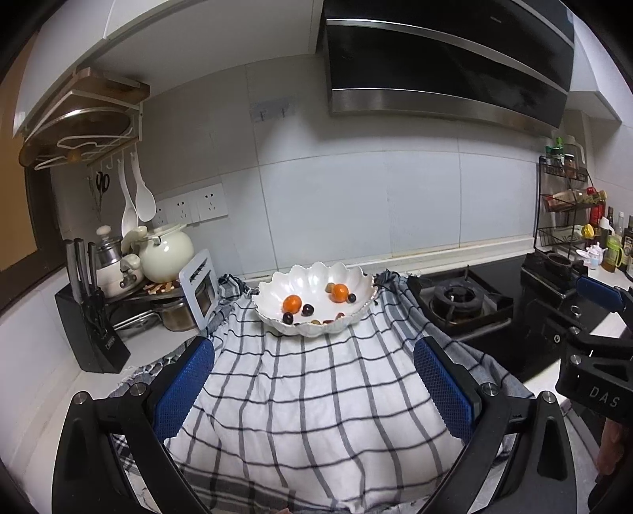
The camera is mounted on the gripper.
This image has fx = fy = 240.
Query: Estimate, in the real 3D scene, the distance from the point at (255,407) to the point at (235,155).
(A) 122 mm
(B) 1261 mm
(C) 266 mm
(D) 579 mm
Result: D
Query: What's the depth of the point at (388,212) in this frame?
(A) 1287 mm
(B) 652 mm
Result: B
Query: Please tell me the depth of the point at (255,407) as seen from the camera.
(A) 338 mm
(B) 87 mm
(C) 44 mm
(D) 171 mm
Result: A
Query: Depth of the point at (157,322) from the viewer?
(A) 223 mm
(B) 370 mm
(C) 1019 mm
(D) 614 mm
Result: D
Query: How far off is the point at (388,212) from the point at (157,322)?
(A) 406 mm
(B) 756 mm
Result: B
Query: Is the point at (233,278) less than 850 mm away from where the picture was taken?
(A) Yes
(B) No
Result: A
